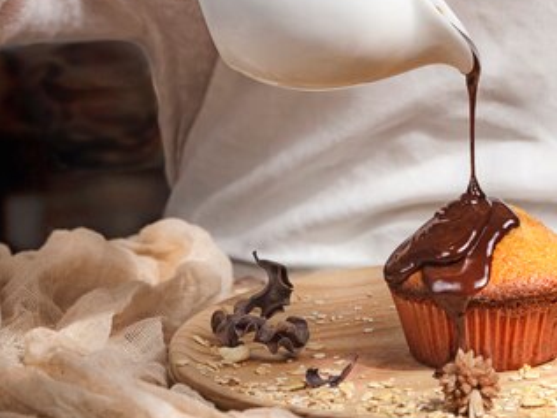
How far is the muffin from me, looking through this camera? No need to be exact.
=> It's 32 inches away.
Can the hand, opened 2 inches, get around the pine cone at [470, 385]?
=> yes
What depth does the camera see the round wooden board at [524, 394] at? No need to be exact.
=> Roughly 31 inches from the viewpoint.
